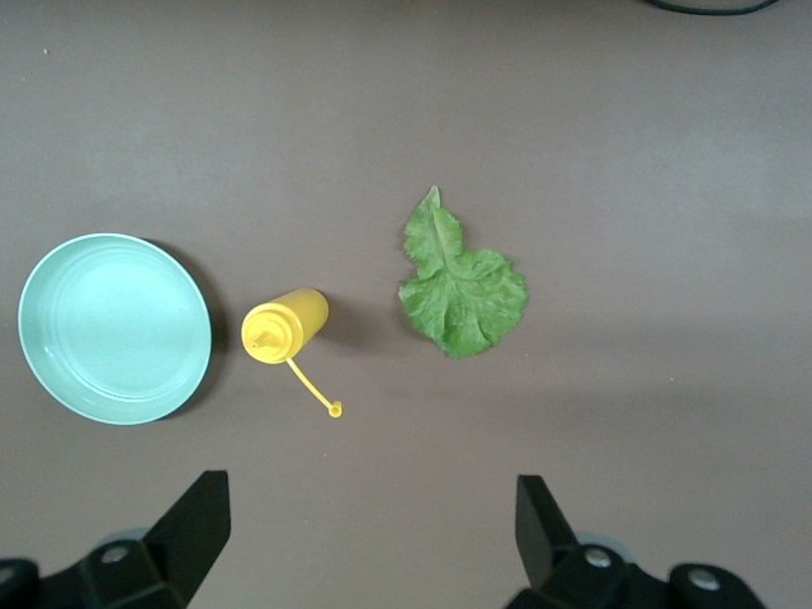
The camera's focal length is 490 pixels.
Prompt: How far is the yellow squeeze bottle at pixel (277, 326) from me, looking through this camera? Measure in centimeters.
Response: Roughly 36.4 cm

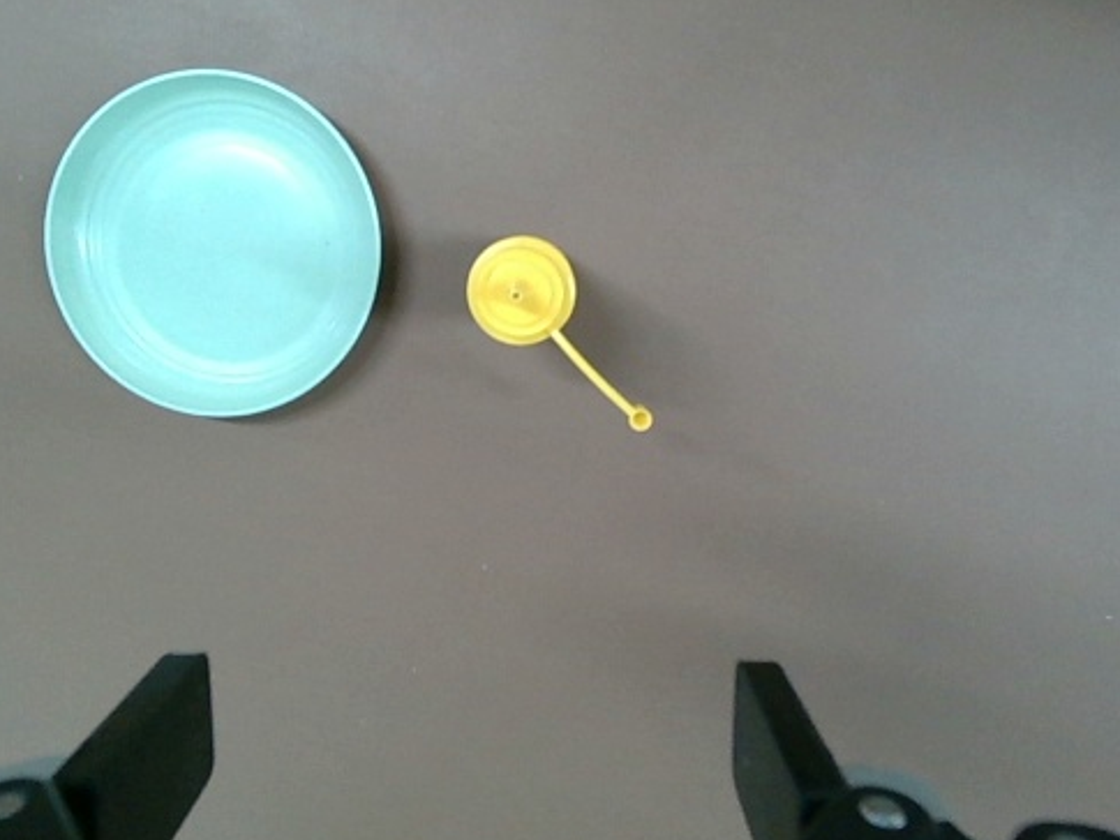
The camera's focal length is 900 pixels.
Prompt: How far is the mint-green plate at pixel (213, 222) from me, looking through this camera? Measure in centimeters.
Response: Roughly 52.9 cm

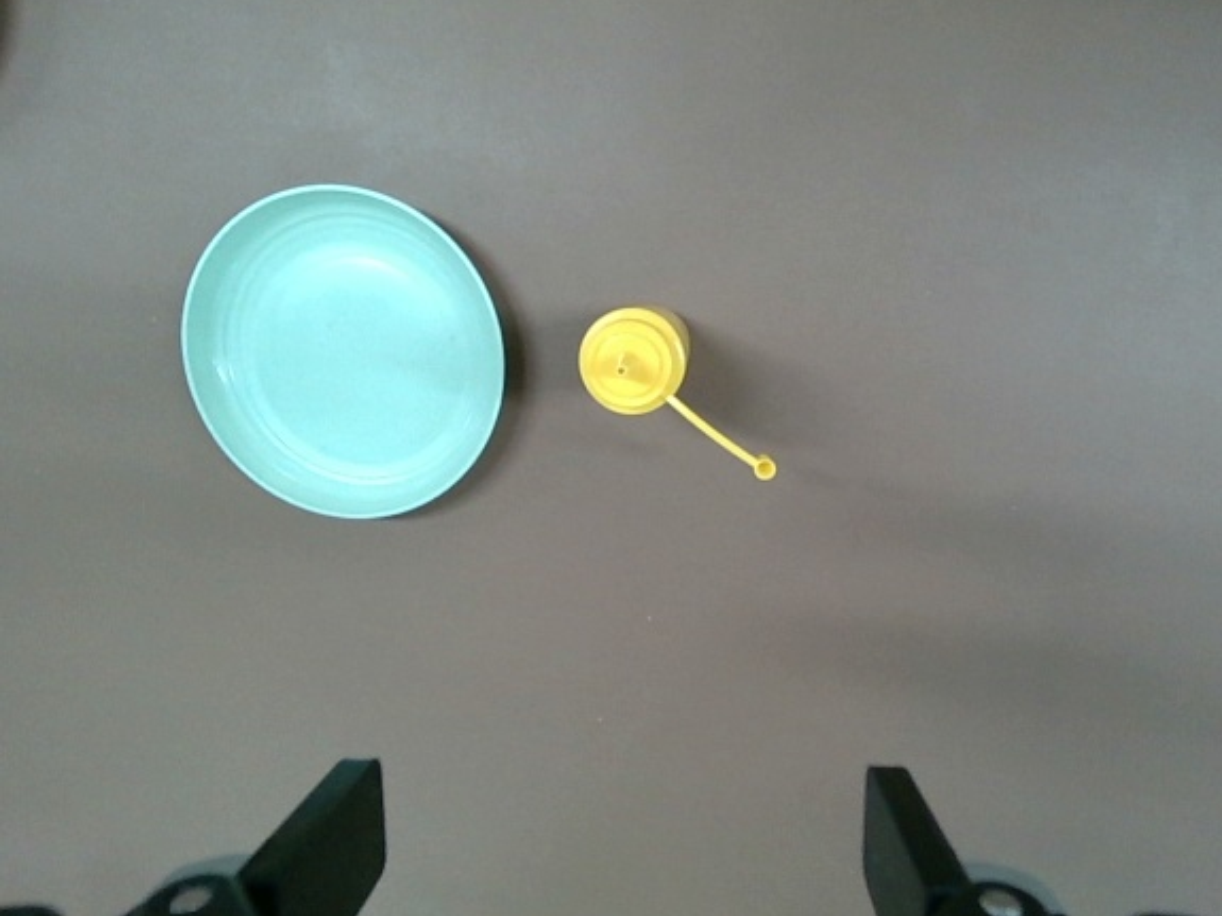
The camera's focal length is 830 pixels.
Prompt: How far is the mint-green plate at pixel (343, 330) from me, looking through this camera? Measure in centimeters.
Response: Roughly 50.7 cm

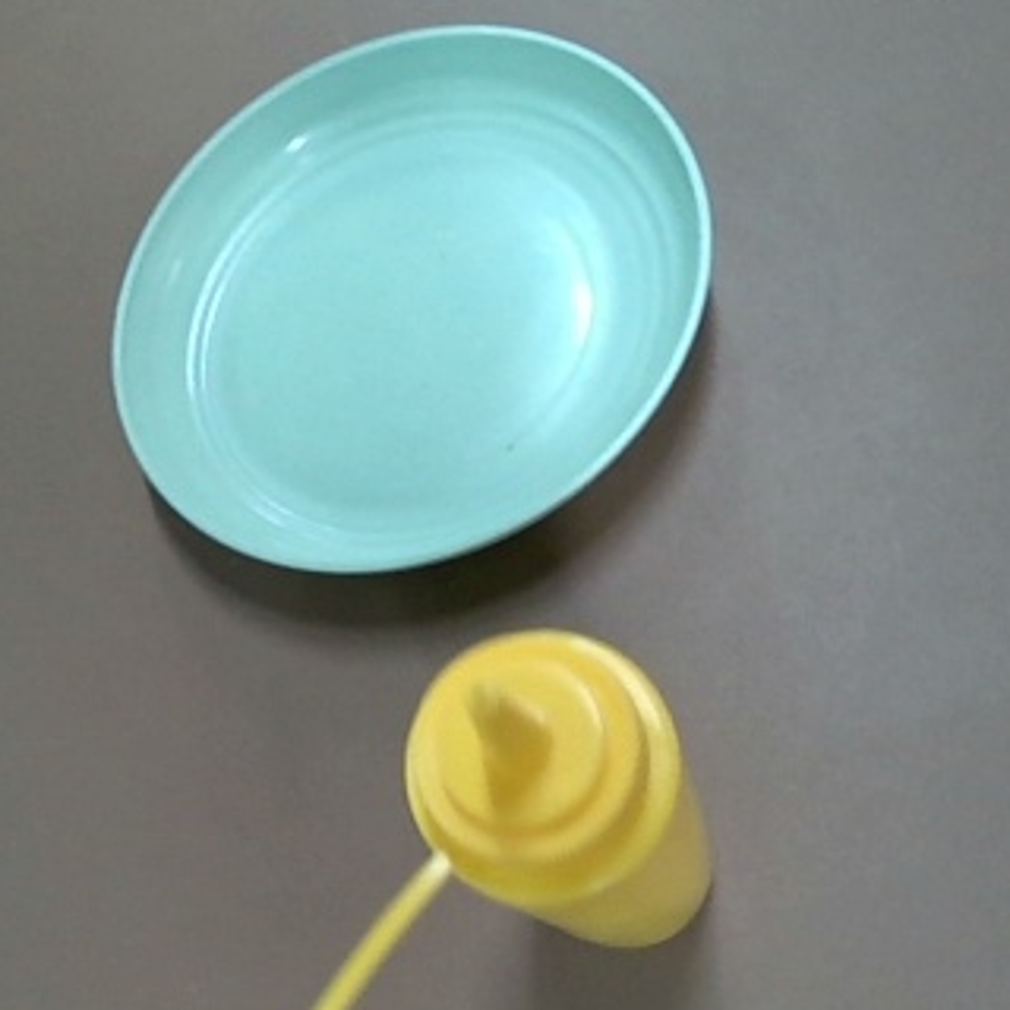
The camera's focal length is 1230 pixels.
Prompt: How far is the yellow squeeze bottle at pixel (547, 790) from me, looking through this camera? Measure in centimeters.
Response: Roughly 19.3 cm

